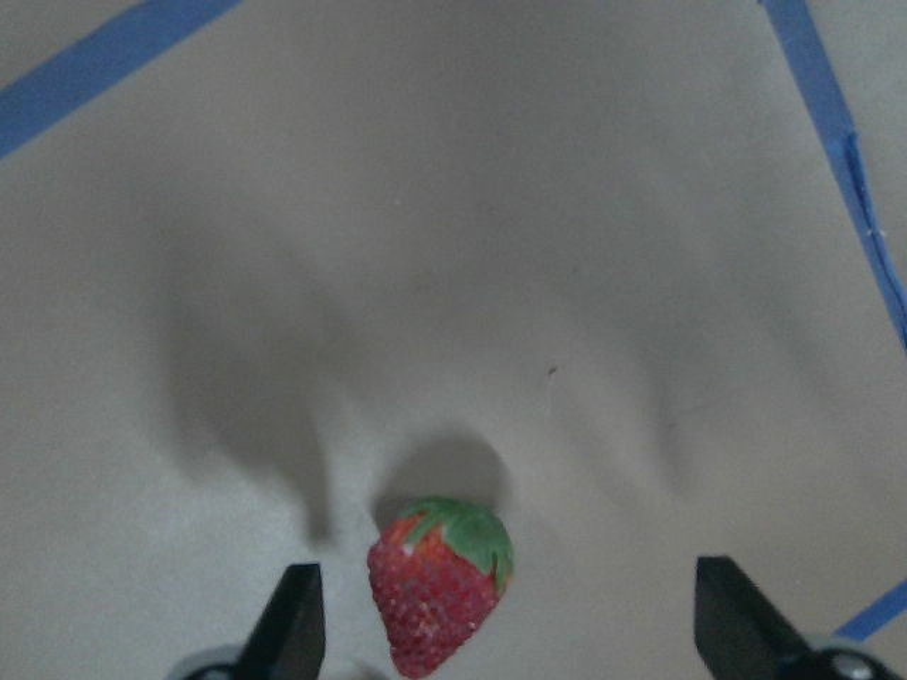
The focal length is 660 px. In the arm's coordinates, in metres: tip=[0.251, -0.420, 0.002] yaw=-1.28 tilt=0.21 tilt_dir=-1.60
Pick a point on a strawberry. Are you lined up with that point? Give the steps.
Strawberry: at (442, 563)
Spot straight below the gripper: (505, 579)
Gap right in the image ≈ -0.018 m
Gap up in the image ≈ 0.014 m
Image right, in the arm's axes = (cos(yaw), sin(yaw)) = (cos(-1.28), sin(-1.28)) = (0.287, -0.958)
Image up, in the arm's axes = (-sin(yaw), cos(yaw)) = (0.958, 0.287)
Move = gap right × image right + gap up × image up = -0.018 × (0.287, -0.958) + 0.014 × (0.958, 0.287) = (0.008, 0.021) m
Goal = tip + move = (0.251, -0.420) + (0.008, 0.021) = (0.259, -0.399) m
Length of the move = √(0.008² + 0.021²) = 0.022 m
Lined up (within 0.02 m)? 0.022 ≥ 0.02, so no
